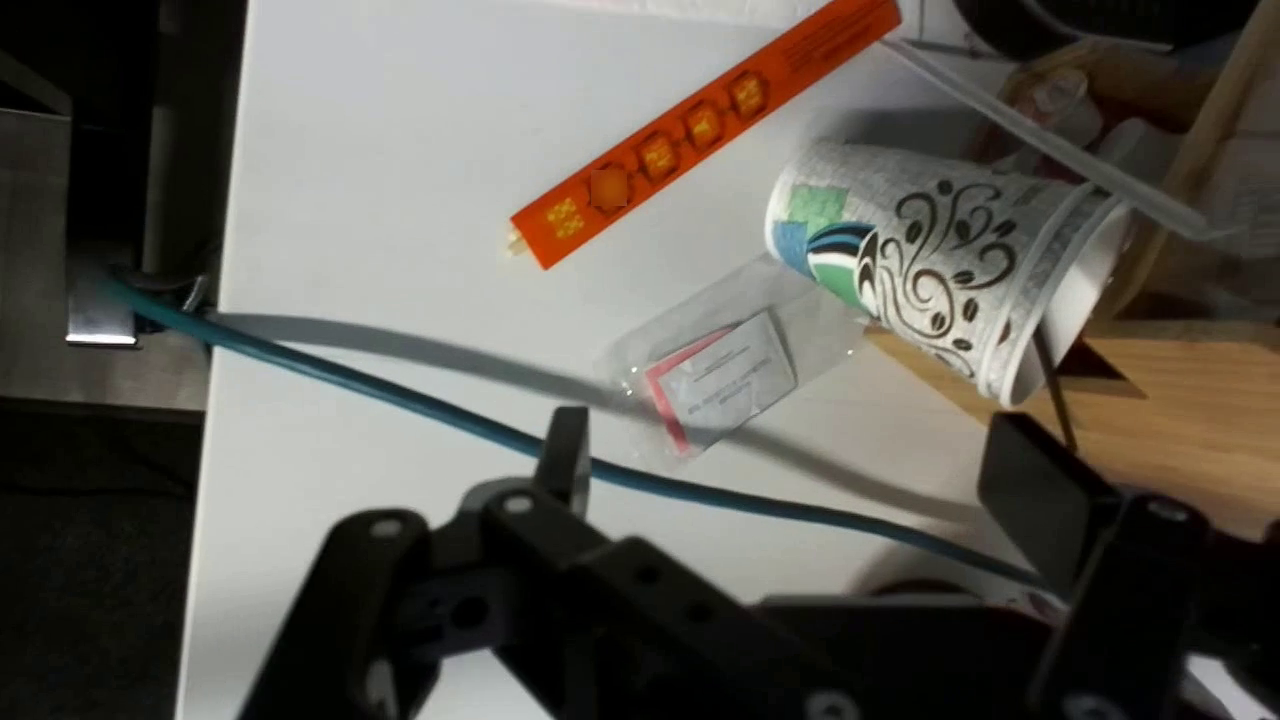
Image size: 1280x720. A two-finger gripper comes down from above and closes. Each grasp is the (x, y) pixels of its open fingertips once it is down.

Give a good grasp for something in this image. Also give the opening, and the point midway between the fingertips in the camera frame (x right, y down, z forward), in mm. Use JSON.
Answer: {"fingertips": [[808, 538], [824, 481]], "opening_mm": 30, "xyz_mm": [87, 75, 371]}

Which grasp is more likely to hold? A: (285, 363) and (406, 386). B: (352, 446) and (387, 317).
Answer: B

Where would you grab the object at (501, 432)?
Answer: [[354, 416], [381, 346]]

